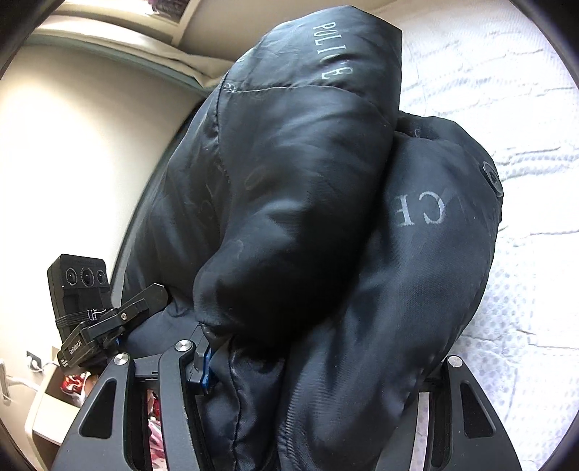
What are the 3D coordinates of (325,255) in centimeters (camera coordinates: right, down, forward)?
(1.2, 0.3, 7.1)

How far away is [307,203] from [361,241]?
0.079 feet

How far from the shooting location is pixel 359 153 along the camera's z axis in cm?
6.8

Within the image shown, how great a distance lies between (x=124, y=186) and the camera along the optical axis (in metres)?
0.83

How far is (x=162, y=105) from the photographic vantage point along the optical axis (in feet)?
2.94

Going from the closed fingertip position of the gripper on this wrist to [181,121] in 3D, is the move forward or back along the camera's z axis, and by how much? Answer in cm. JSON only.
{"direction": "forward", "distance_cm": 84.3}

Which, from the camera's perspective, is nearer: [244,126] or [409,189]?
[409,189]

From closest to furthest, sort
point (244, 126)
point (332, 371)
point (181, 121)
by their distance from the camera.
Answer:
1. point (332, 371)
2. point (244, 126)
3. point (181, 121)

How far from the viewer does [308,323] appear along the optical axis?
0.08 m

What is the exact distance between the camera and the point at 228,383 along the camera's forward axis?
0.06 meters

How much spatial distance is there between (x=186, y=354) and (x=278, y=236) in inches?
2.26

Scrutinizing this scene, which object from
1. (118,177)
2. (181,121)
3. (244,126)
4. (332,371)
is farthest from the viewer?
(181,121)

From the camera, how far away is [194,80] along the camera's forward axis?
735 mm

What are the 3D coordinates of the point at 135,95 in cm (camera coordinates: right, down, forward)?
(-82.3, -82.7, 78.3)

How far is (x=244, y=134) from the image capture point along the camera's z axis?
3.53 inches

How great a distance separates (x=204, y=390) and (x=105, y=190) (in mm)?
1149

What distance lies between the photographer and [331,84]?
0.229ft

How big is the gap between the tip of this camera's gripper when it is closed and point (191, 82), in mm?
1075

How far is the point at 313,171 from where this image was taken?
0.07 meters

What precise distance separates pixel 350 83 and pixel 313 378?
0.352ft

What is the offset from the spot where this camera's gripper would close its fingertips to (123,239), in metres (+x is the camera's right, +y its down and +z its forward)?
(-0.749, -0.075, 0.691)

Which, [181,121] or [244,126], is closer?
[244,126]

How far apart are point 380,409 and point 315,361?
0.03m

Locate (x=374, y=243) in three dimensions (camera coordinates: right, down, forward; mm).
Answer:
(29, -1, 70)

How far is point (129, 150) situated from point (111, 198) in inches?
10.13

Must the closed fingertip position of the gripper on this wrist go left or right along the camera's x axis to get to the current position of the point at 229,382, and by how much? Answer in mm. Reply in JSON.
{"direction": "left", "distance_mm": 20}
